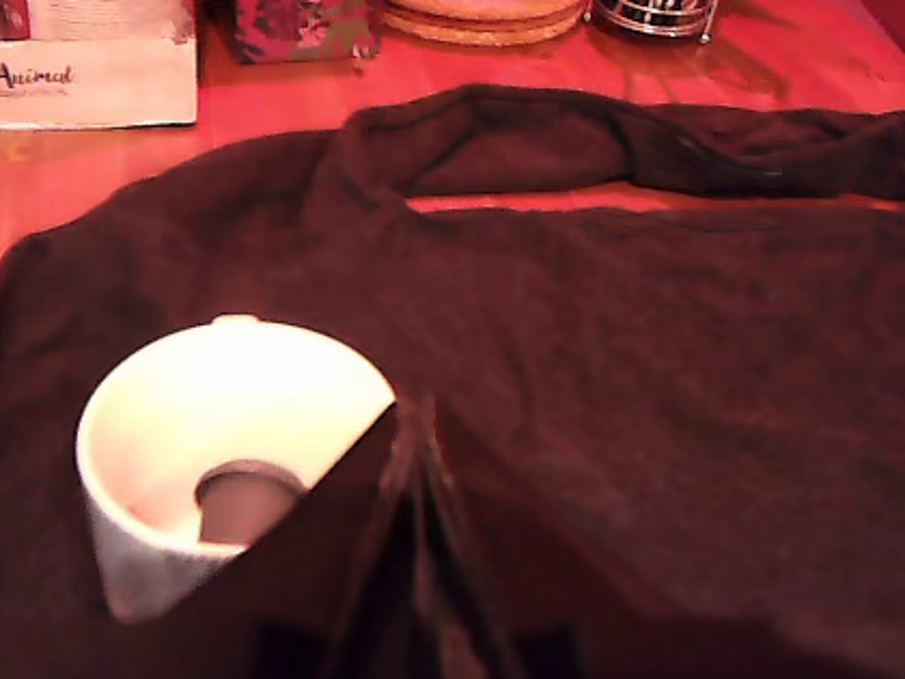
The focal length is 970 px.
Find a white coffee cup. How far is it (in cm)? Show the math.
Pixel: (235, 389)
Opposite edges: (93, 538), (316, 332)
Span in the image = √((316 - 93)² + (538 - 332)²) = 304 px
Actual span ≈ 8.2 cm
Distance from the camera = focal length × actual span / span in the image = 970 × 8.2 / 304 = 26.2 cm
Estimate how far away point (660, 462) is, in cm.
35.8
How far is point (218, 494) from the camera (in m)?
0.284
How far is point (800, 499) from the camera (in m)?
0.348
